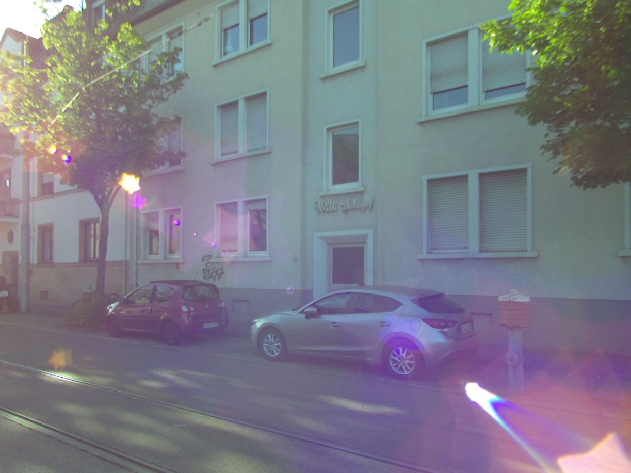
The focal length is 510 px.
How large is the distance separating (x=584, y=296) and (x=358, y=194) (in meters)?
5.49

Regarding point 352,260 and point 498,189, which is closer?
point 498,189

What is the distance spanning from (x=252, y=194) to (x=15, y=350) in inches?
303

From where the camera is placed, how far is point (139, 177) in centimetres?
1531

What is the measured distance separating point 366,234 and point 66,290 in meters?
14.3

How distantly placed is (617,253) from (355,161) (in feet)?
26.8

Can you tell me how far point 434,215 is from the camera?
40.4 feet

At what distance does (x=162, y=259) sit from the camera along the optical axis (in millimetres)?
17473

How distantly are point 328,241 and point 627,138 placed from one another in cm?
787

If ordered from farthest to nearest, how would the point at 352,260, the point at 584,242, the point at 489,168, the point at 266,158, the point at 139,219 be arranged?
the point at 139,219
the point at 266,158
the point at 352,260
the point at 489,168
the point at 584,242

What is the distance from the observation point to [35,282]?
887 inches

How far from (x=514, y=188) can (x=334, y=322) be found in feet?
16.6

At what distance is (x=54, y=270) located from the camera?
21.6 m

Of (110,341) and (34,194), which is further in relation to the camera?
(34,194)

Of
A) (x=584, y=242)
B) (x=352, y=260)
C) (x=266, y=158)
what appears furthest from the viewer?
(x=266, y=158)

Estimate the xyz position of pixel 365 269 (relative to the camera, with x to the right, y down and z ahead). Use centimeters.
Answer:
(127, 85, 1363)

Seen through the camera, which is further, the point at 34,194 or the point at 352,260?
the point at 34,194

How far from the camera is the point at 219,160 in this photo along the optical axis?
53.6 ft

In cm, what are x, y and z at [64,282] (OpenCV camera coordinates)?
(-1085, 193, 2105)

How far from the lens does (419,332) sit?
27.2ft

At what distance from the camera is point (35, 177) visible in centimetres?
2304

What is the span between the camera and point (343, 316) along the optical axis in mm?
9093

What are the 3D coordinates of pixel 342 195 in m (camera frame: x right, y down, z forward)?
(0.68, -1.03, 13.75)
